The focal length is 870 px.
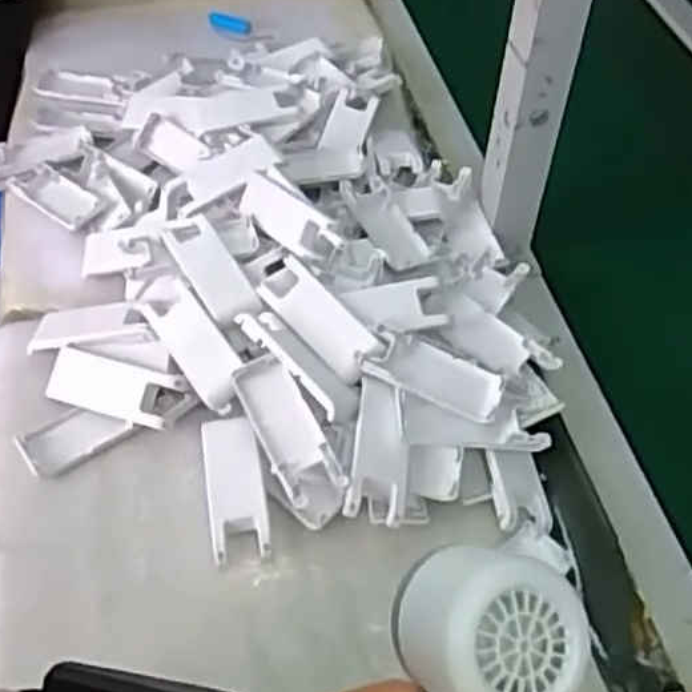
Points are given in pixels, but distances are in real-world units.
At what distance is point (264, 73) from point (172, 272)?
0.966 ft

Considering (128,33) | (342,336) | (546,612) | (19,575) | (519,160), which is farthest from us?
(128,33)

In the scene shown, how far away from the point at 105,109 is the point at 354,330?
0.411 m

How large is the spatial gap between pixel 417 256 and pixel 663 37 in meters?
0.504

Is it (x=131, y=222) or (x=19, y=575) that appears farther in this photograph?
(x=131, y=222)

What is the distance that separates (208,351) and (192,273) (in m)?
0.065

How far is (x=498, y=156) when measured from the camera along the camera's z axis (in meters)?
0.692

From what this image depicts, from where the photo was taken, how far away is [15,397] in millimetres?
638

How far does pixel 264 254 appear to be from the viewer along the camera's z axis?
66.0 cm

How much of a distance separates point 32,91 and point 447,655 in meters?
0.756

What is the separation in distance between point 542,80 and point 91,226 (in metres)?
0.379

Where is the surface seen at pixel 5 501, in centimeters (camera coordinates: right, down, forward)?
(-22.9, 10.1, 58.6)

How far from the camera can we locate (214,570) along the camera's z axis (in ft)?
1.898

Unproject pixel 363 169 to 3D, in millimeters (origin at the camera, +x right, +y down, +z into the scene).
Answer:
(13, -156, 751)

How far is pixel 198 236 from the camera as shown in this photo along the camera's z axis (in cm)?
66.7

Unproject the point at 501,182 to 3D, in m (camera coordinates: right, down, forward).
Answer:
(0.124, -0.136, 0.709)

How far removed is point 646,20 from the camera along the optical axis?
983 millimetres

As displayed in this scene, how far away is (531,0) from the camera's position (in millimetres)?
597

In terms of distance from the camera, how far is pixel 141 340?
2.092 feet

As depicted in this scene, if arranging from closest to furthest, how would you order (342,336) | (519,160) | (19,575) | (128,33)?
(19,575)
(342,336)
(519,160)
(128,33)

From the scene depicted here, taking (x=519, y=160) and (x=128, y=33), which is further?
(x=128, y=33)

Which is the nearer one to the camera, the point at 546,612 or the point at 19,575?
the point at 546,612

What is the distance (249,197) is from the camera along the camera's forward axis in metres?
0.692
